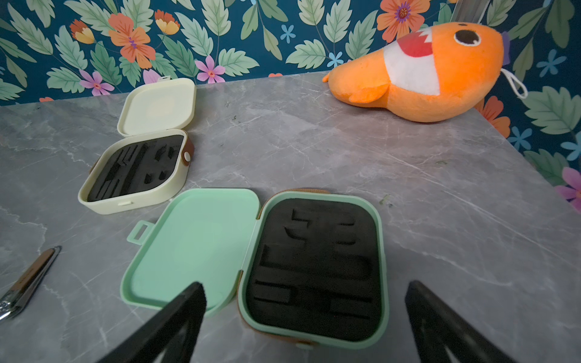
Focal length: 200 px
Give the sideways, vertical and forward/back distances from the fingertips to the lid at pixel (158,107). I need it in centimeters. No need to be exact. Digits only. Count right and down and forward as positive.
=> -21, -4, 26
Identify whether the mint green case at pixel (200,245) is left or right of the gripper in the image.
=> left
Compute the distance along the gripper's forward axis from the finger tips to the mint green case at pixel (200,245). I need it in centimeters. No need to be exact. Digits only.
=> 9
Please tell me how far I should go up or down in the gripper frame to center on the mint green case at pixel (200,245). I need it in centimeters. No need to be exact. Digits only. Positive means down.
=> 5
